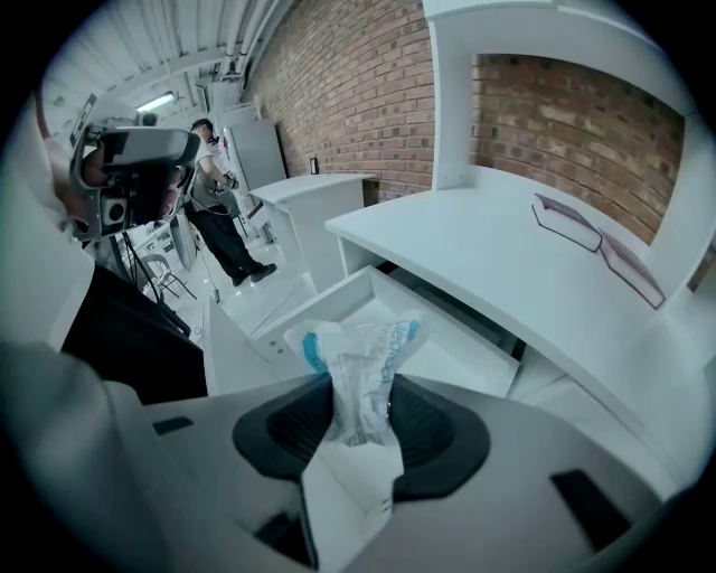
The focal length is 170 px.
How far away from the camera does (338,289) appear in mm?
265

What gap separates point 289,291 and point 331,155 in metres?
1.117

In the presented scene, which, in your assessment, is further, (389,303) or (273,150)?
(273,150)

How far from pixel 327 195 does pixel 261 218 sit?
957 millimetres

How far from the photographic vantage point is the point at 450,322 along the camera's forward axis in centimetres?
20.3

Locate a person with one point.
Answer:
(215, 179)

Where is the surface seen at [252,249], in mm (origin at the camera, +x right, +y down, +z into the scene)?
(-1341, -525, 1933)

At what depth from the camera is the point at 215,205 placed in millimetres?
935

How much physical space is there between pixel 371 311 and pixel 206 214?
1384 millimetres

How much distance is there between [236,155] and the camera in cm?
128.3

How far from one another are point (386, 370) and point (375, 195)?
1098 millimetres

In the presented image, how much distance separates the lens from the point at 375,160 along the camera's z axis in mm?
825

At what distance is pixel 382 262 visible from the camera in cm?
33.5

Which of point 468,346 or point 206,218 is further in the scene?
point 206,218

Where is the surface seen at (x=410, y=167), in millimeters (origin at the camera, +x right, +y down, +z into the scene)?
(256, -595, 695)

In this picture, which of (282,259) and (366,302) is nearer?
(366,302)

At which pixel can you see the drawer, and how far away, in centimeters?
[335,294], 26.5 centimeters

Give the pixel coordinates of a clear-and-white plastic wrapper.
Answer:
[361,357]

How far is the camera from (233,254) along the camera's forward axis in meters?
1.192

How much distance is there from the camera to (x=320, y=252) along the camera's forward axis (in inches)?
35.94
